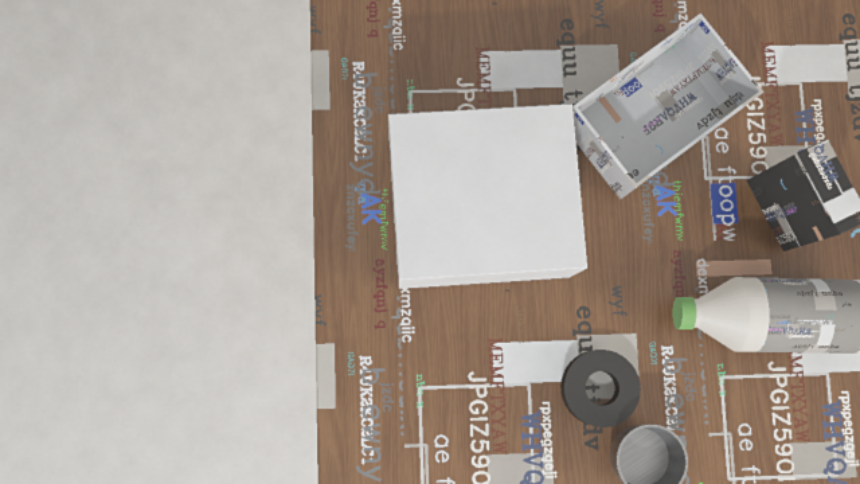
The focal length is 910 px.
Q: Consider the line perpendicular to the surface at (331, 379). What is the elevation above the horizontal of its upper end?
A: 90 degrees
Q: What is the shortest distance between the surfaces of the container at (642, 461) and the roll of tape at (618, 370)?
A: 0.8 cm
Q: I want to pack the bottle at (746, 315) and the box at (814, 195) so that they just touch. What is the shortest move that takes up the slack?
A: 3.0 cm
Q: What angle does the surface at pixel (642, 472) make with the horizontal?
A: 0 degrees
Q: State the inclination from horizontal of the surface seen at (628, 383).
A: 0 degrees
